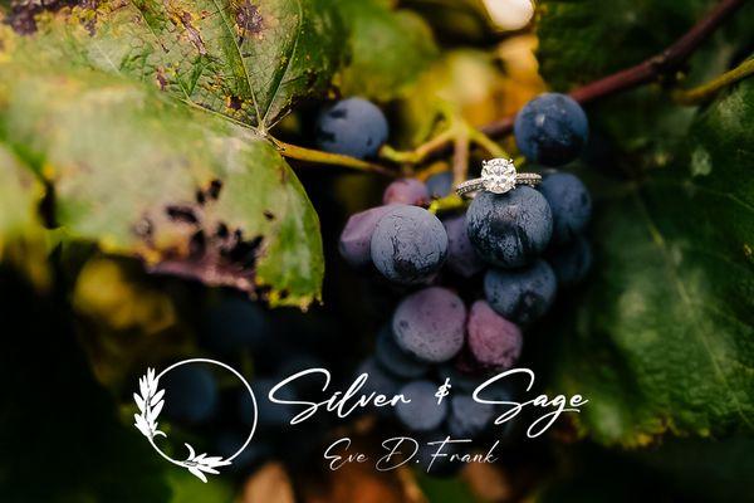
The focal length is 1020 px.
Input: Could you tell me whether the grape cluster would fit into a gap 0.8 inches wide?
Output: No
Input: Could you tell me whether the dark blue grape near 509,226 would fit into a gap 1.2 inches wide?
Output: Yes
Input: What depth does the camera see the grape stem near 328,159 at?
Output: 8.9 inches from the camera.
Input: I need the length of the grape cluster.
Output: 3.2 inches.
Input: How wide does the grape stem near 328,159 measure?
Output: Maybe 0.1 inches.
